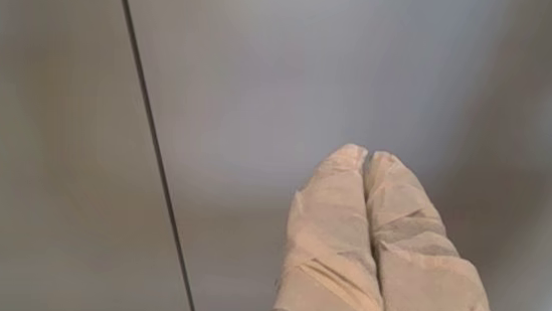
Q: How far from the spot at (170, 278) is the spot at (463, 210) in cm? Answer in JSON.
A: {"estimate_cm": 30.9}
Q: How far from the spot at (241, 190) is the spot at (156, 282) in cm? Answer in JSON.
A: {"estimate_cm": 15.8}
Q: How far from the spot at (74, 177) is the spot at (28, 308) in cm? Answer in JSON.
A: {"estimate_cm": 20.1}
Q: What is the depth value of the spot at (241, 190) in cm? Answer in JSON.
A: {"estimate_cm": 61.2}
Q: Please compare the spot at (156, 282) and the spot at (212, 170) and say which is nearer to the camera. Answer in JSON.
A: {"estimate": "spot at (212, 170)"}
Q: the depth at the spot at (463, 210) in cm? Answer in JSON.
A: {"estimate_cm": 65.1}
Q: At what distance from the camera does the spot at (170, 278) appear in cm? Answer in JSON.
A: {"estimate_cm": 68.8}
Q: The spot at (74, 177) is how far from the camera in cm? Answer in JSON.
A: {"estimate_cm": 58.5}
